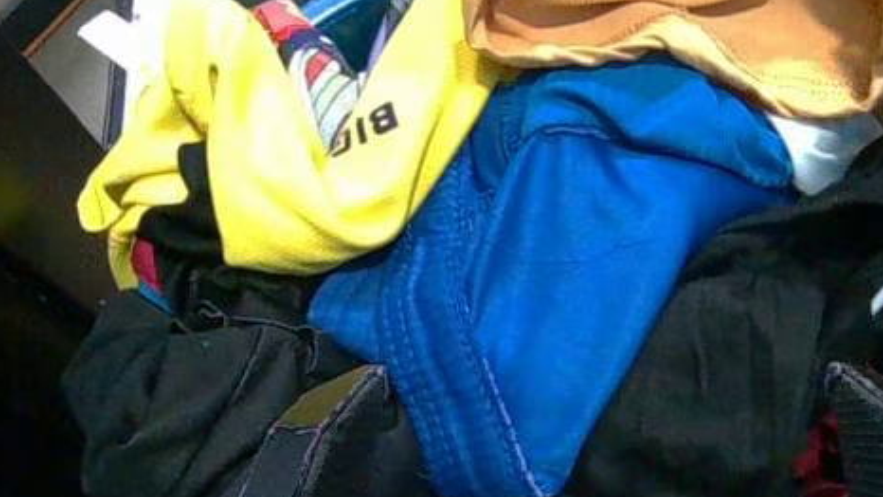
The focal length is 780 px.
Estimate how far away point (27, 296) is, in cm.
31.7
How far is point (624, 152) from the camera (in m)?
0.244
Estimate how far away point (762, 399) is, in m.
0.214
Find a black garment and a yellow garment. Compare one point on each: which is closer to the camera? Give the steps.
Black garment: at (173, 403), depth ≈ 21.0 cm
Yellow garment: at (300, 211), depth ≈ 23.8 cm
Compare the depths: 21.0 < 23.8
Closer: black garment
